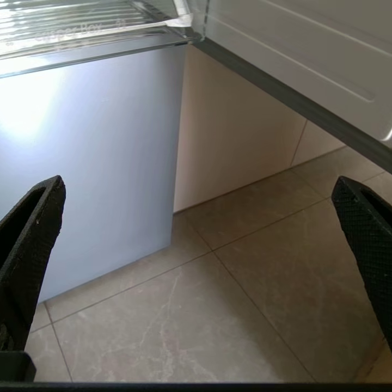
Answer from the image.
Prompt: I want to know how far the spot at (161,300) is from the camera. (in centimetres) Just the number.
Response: 113.4

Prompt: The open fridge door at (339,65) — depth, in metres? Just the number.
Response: 0.462

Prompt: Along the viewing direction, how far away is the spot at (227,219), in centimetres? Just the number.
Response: 140.2

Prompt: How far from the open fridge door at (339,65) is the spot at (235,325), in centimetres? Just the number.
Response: 85.2

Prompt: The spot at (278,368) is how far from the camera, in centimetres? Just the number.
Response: 101.6

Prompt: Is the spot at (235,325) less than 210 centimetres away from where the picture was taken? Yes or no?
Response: yes

